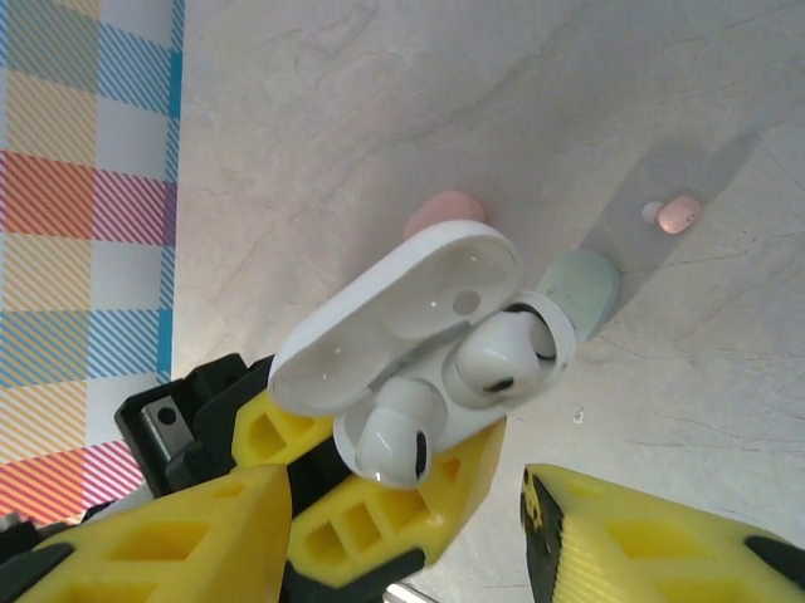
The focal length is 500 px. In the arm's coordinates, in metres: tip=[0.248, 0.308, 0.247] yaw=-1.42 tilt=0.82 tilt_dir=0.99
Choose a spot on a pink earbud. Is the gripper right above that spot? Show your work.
Pink earbud: pixel (677, 214)
Spot straight below the gripper: (432, 477)
Error right in the image: about 0.014 m
Error up in the image: about 0.089 m
Image right, in the arm's axes = (cos(yaw), sin(yaw)) = (cos(-1.42), sin(-1.42)) = (0.150, -0.989)
Image up, in the arm's axes = (-sin(yaw), cos(yaw)) = (0.989, 0.150)
Move = error right * image right + error up * image up = 0.014 * (0.150, -0.989) + 0.089 * (0.989, 0.150) = (0.090, 0.000) m
New position = tip + move = (0.248, 0.308) + (0.090, 0.000) = (0.338, 0.308) m
Distance to move = sqrt(0.090^2 + 0.000^2) = 0.090 m
Lined up (within 0.02 m)? 0.090 >= 0.02, so no
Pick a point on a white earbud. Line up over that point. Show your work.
White earbud: pixel (393, 451)
Spot straight below the gripper: (432, 477)
Error right in the image: about -0.006 m
Error up in the image: about 0.005 m
Image right, in the arm's axes = (cos(yaw), sin(yaw)) = (cos(-1.42), sin(-1.42)) = (0.150, -0.989)
Image up, in the arm's axes = (-sin(yaw), cos(yaw)) = (0.989, 0.150)
Move = error right * image right + error up * image up = -0.006 * (0.150, -0.989) + 0.005 * (0.989, 0.150) = (0.004, 0.007) m
New position = tip + move = (0.248, 0.308) + (0.004, 0.007) = (0.252, 0.315) m
Distance to move = sqrt(0.004^2 + 0.007^2) = 0.008 m
Lined up before moving (within 0.02 m)? 0.008 < 0.02, so yes
